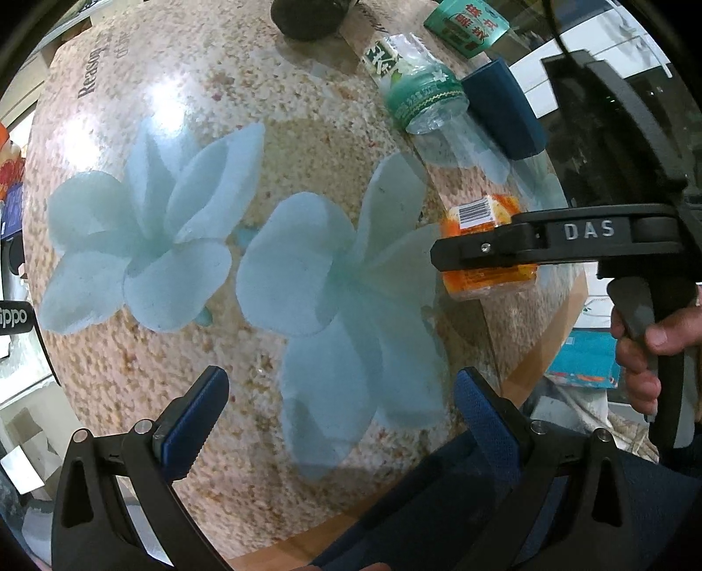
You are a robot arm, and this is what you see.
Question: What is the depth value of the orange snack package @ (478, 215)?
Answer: 14.5 cm

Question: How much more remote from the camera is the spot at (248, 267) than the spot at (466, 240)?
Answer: 2.1 cm

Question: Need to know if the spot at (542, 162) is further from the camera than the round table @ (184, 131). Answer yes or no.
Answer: yes

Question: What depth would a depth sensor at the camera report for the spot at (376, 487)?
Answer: 17.6 cm

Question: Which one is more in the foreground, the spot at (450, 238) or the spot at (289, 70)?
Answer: the spot at (450, 238)

